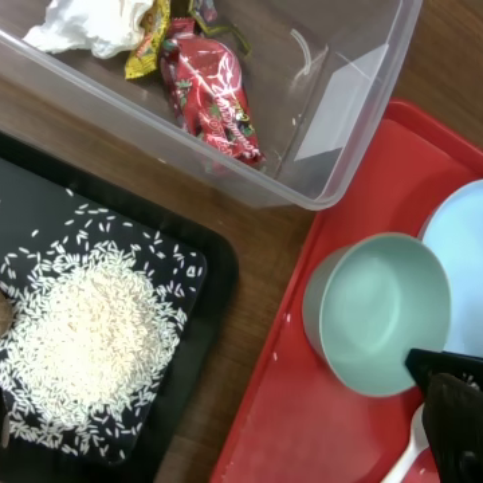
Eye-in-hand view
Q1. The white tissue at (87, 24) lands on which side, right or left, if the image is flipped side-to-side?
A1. right

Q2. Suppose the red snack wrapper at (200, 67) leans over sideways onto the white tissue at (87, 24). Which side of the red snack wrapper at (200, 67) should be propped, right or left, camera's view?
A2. left

